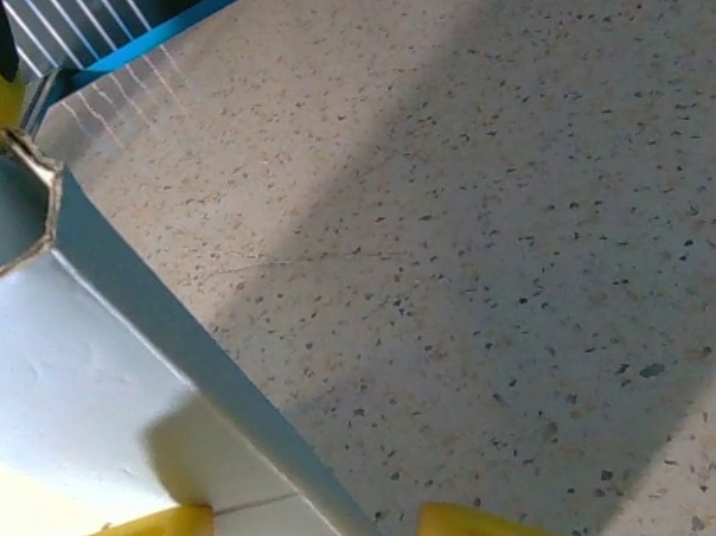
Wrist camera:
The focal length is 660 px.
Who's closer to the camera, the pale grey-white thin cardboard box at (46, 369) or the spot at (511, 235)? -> Going with the pale grey-white thin cardboard box at (46, 369).
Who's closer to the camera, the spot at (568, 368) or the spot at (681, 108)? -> Going with the spot at (568, 368).
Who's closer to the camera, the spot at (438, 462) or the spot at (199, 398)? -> Going with the spot at (199, 398).
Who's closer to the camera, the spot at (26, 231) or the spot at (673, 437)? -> Going with the spot at (26, 231).
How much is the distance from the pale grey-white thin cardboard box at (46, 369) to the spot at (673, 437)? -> About 5.4 inches.
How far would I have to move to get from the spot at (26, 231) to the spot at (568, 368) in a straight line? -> I get 5.6 inches.
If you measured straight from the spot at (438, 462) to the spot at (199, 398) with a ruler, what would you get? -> 4.4 inches
